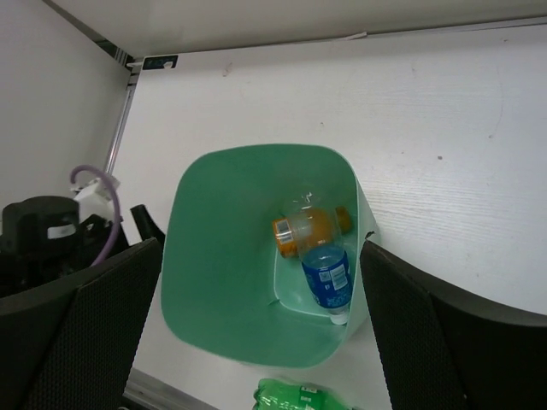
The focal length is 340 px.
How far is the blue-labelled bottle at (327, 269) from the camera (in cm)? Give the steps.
Real size ≈ 17.5 cm
Opposite edges: (309, 208), (343, 324)
Size in pixels = √((343 - 309)² + (324 - 208)²) = 121 px
Distance from the camera = focal length × real size / size in pixels = 340 × 17.5 / 121 = 49.2 cm
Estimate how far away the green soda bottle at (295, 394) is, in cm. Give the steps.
Real size ≈ 11.7 cm
Opposite edges: (254, 394), (333, 394)
Size in pixels = 333 - 254 = 79 px
Distance from the camera = focal length × real size / size in pixels = 340 × 11.7 / 79 = 50.4 cm
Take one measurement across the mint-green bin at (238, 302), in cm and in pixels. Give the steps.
Real size ≈ 20.8 cm
Opposite edges: (257, 364), (279, 144)
Size in pixels = √((279 - 257)² + (364 - 144)²) = 221 px
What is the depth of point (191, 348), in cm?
62.4
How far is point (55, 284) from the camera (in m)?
0.10
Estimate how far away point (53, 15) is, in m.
0.71
